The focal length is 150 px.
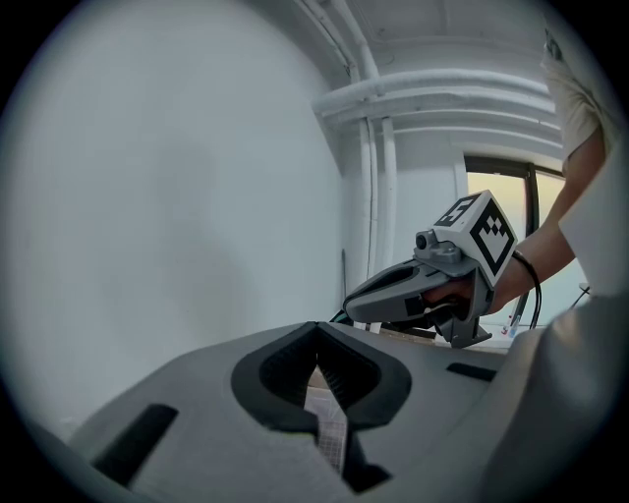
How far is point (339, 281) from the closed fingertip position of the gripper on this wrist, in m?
1.407

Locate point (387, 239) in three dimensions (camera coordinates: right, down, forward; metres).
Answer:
(0.536, -0.085, 1.036)

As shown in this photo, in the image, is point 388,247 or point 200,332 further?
point 388,247

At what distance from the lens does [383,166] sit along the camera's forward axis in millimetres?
1015

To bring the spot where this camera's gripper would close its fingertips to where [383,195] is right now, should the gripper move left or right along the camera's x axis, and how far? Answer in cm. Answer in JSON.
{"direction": "right", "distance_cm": 51.5}

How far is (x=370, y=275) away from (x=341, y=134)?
4.631 ft

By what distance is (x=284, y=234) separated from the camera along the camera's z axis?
2.706 feet

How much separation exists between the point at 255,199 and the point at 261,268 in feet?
1.098

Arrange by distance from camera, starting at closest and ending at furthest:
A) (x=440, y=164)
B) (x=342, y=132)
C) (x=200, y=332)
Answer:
1. (x=200, y=332)
2. (x=440, y=164)
3. (x=342, y=132)

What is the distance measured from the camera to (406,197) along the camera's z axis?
43.57 inches

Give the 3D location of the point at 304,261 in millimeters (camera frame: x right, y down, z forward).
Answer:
(-76, 75, 984)

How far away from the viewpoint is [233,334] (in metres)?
0.582

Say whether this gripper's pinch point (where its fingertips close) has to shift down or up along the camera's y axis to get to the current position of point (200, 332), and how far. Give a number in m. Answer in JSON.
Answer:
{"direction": "down", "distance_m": 0.272}

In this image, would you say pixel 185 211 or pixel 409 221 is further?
pixel 409 221

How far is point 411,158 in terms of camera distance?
1.026 meters

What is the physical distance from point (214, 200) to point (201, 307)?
16.43 inches

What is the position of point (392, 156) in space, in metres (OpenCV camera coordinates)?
(0.584, -0.713, 0.941)

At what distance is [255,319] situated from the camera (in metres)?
0.687

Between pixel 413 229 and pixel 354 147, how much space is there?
3.151ft

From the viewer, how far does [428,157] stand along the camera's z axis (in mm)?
949

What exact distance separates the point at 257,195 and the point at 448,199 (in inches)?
54.61

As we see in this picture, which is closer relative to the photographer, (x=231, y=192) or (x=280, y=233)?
(x=231, y=192)

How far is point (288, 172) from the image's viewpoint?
0.798 meters

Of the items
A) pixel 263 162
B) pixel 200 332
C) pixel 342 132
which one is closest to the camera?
pixel 200 332

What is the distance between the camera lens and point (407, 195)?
43.27 inches

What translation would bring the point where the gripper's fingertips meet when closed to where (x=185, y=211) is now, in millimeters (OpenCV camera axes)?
(-456, -188, 296)

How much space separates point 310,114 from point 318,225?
0.869 meters
